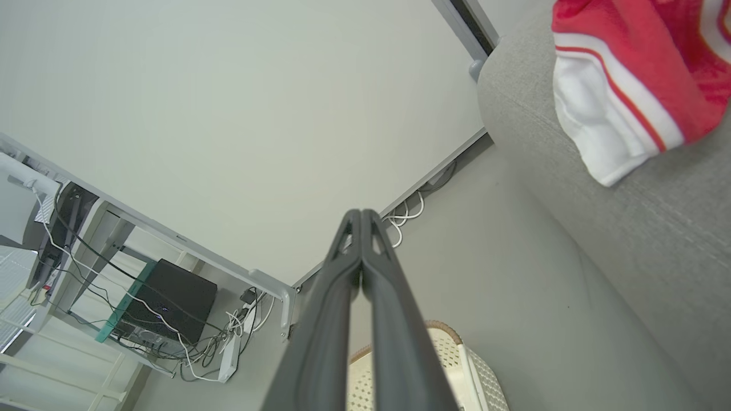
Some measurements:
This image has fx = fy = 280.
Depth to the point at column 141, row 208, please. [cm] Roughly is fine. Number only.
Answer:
83
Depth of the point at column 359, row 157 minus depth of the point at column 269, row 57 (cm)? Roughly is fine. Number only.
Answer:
16
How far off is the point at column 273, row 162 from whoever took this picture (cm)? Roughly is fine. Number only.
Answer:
78
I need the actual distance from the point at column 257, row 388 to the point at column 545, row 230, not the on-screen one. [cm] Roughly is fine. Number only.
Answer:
106
